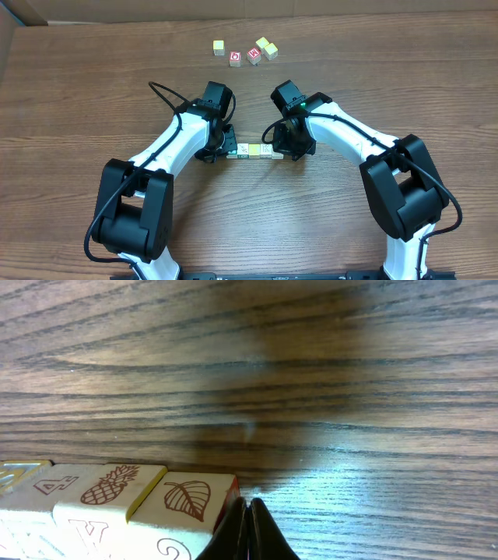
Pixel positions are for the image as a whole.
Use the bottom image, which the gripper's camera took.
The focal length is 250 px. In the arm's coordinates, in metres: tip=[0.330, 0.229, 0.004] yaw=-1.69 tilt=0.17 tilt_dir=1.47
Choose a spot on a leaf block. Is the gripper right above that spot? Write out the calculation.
Leaf block: at (188, 501)
Going straight down, the gripper lands at: (250, 491)
Offset right in the image ≈ -0.019 m
Offset up in the image ≈ 0.008 m, ignoring height (the point only appears below the landing spot because of the viewpoint)
Image right, in the arm's axes = (cos(yaw), sin(yaw)) = (cos(-1.69), sin(-1.69)) = (-0.119, -0.993)
Image up, in the arm's axes = (-sin(yaw), cos(yaw)) = (0.993, -0.119)
Move = offset right · image right + offset up · image up = -0.019 · (-0.119, -0.993) + 0.008 · (0.993, -0.119) = (0.010, 0.018) m
Target = tip + move = (0.330, 0.229) + (0.010, 0.018) = (0.340, 0.247) m
Distance to move = √(0.010² + 0.018²) = 0.021 m
Lined up (within 0.02 m)? 0.021 ≥ 0.02, so no
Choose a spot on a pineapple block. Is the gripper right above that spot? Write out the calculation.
Pineapple block: at (105, 486)
Going straight down, the gripper lands at: (250, 491)
Offset right in the image ≈ -0.054 m
Offset up in the image ≈ 0.008 m
Image right, in the arm's axes = (cos(yaw), sin(yaw)) = (cos(-1.69), sin(-1.69)) = (-0.119, -0.993)
Image up, in the arm's axes = (-sin(yaw), cos(yaw)) = (0.993, -0.119)
Move = offset right · image right + offset up · image up = -0.054 · (-0.119, -0.993) + 0.008 · (0.993, -0.119) = (0.014, 0.053) m
Target = tip + move = (0.330, 0.229) + (0.014, 0.053) = (0.344, 0.282) m
Distance to move = √(0.014² + 0.053²) = 0.055 m
Lined up (within 0.02 m)? 0.055 ≥ 0.02, so no
